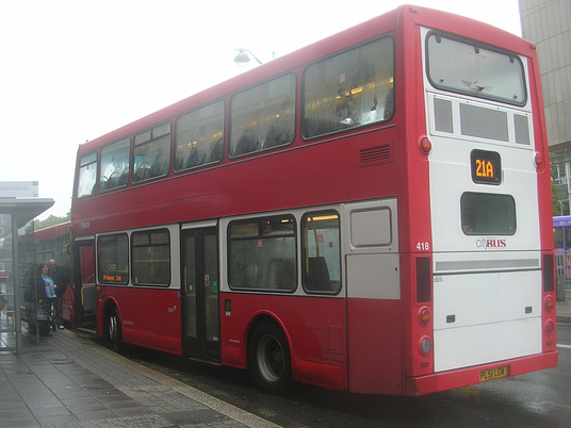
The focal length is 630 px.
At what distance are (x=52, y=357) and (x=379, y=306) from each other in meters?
7.16

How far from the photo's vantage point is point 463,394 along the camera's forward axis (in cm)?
814

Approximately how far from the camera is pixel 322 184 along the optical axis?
293 inches

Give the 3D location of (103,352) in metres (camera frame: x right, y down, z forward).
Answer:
(-3.45, 2.64, 11.84)

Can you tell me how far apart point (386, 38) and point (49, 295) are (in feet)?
38.4

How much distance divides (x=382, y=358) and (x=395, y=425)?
0.86m

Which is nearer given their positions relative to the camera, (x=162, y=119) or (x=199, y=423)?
(x=199, y=423)

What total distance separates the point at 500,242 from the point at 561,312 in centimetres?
1019

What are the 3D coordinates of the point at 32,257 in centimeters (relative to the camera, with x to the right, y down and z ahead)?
(-587, 100, 1455)

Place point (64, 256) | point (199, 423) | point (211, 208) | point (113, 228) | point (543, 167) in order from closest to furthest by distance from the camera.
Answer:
point (199, 423), point (543, 167), point (211, 208), point (113, 228), point (64, 256)

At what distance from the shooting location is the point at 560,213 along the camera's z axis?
4700 centimetres

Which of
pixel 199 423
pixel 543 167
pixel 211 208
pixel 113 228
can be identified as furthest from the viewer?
pixel 113 228

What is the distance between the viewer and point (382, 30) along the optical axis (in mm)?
6817

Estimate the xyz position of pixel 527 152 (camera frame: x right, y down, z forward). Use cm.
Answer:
(294, -74, 761)

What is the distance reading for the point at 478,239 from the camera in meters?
6.96

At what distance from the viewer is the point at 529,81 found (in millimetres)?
7854

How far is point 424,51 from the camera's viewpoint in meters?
6.70

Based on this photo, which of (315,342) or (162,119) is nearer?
(315,342)

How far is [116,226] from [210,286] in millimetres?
3827

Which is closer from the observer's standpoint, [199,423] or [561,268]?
[199,423]

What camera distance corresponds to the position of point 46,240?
66.8 feet

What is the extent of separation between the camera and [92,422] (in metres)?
6.56

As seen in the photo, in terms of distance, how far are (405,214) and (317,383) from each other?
244 cm
